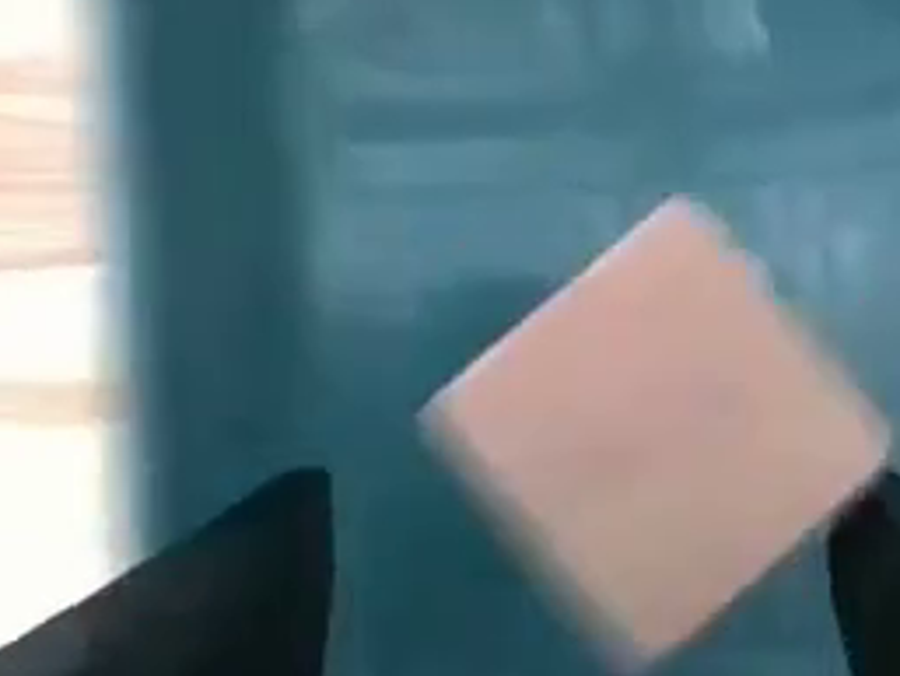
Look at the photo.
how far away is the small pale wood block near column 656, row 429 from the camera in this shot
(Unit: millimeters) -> Approx. 96 millimeters
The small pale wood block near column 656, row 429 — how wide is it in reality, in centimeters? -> Approx. 3.0 centimeters
